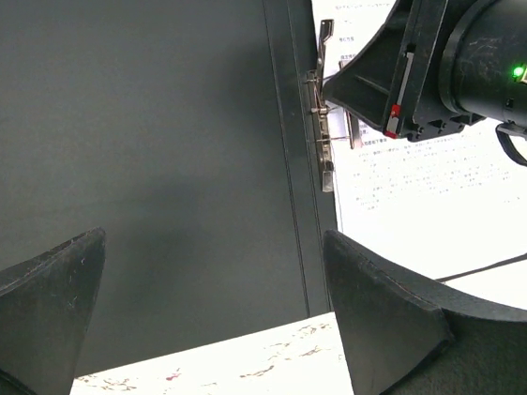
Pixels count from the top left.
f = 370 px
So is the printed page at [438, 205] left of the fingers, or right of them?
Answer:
Right, no doubt.
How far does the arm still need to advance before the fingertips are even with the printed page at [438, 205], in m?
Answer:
0.119 m or so.
